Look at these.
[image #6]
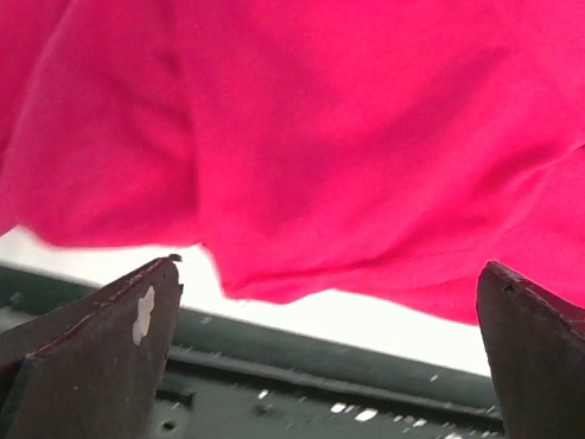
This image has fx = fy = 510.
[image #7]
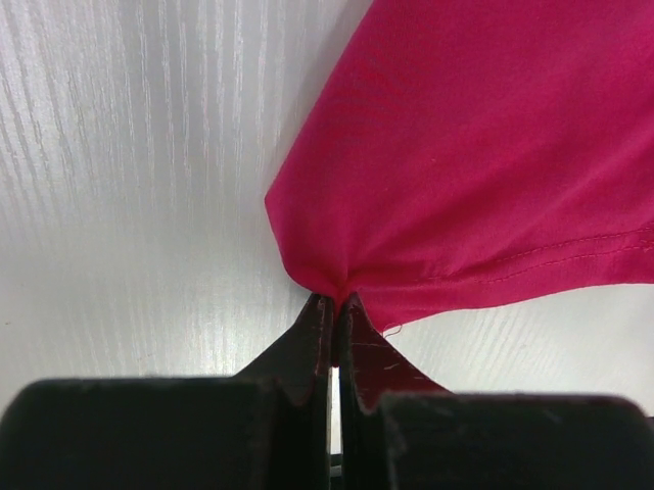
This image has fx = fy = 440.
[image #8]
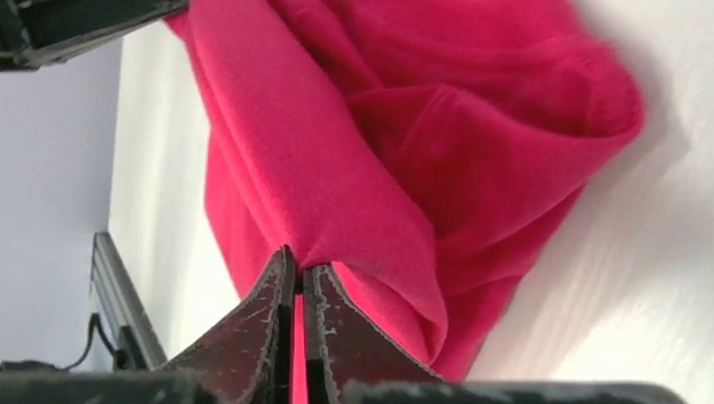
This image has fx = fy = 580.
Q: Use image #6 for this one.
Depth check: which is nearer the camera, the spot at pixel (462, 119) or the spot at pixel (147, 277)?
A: the spot at pixel (147, 277)
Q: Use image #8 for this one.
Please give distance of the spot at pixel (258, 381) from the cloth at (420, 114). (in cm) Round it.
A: 16cm
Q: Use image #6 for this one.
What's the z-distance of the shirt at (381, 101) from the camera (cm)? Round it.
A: 21cm
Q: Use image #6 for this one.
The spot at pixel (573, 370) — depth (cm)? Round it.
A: 9cm
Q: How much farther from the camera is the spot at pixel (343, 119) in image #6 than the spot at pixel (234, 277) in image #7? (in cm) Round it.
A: 7cm
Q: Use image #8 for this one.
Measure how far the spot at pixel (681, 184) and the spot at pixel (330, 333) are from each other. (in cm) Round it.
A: 11cm
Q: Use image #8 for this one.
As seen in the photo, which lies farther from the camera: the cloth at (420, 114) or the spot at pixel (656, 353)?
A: the cloth at (420, 114)
